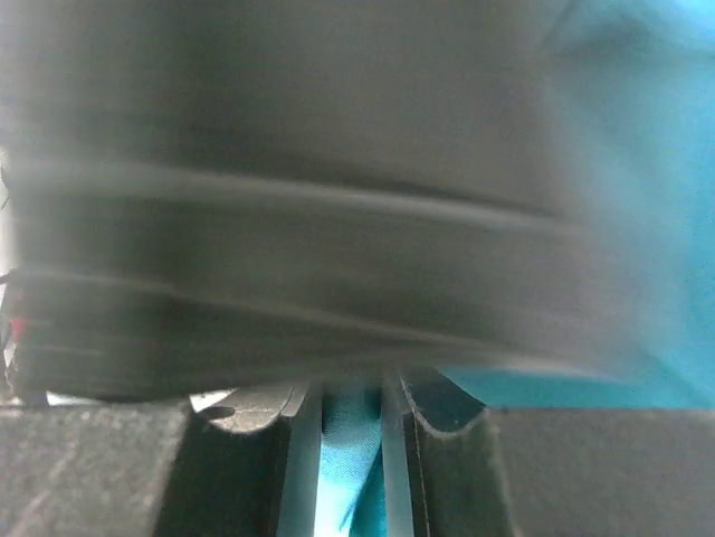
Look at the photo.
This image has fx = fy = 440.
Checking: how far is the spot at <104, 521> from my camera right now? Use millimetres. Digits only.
30
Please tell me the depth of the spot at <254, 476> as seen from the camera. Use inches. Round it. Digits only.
2
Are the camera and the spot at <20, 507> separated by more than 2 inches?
no
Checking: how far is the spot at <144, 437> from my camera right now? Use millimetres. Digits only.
33
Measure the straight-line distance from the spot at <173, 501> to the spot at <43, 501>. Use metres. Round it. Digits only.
0.01
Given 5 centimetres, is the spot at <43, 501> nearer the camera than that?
yes
